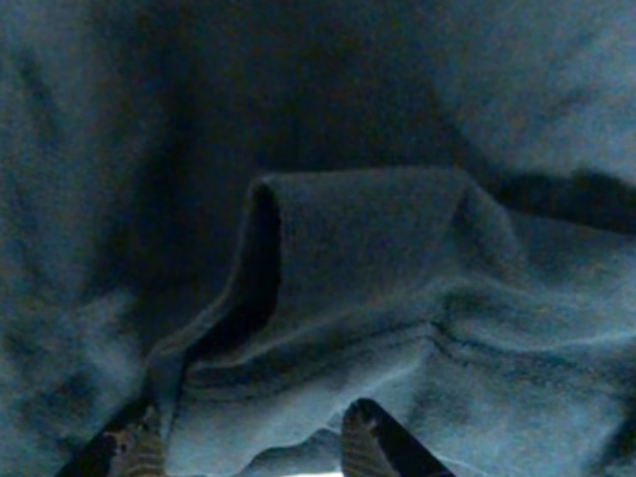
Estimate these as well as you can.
Input: How far off is the point at <132, 243> from the point at <334, 371>? Answer in centimeters. A rough figure will do.
Output: around 5 cm
Input: Tell me the distance from the camera to the point at <132, 243>. Answer in centimeters. A rough figure will do.
Output: around 12 cm
Input: 5.9 cm — is the point at <281, 453> closer than that to the camera? (yes/no)
Output: no
Input: Find the real distance, not the image one, between the point at <125, 245> and the point at <547, 45>. Answer in centimeters. A rough figure will do.
Output: around 10 cm
Input: Could you work out the distance between the point at <351, 159> and the point at <469, 33>? Answer in centimeters. A rough figure will do.
Output: around 4 cm
Input: Depth reading at the point at <125, 245>? Answer in centimeters. A rough figure will do.
Output: around 12 cm
Input: Give the depth of the point at <547, 45> relative to the camera. Answer in centimeters. A rough figure will do.
Output: around 12 cm
